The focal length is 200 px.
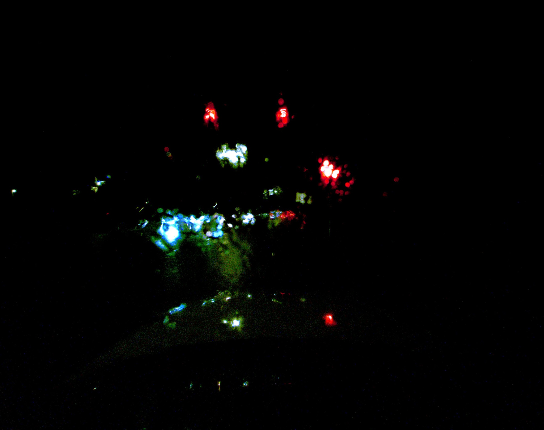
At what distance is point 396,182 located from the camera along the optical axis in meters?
5.14

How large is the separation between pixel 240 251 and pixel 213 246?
188 cm

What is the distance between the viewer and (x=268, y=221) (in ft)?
232

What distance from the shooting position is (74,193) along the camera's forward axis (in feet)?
83.6

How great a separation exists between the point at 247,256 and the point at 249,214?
49213 millimetres

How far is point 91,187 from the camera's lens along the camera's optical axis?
2647cm

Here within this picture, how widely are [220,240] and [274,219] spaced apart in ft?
192

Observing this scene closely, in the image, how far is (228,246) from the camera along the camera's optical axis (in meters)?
9.72

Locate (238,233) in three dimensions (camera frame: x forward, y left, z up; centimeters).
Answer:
(1643, 304, -159)

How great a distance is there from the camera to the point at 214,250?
878 centimetres

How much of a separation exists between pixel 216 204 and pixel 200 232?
9.96 ft

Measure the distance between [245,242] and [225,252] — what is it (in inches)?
111

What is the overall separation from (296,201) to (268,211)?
153ft

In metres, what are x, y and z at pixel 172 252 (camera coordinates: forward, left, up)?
(8.51, 4.31, -1.59)

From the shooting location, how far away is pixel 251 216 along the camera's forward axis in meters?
56.5

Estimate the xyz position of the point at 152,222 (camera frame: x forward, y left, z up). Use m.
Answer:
(35.31, 21.48, -1.42)

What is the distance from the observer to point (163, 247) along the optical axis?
9.77m

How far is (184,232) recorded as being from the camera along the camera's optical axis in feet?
59.3
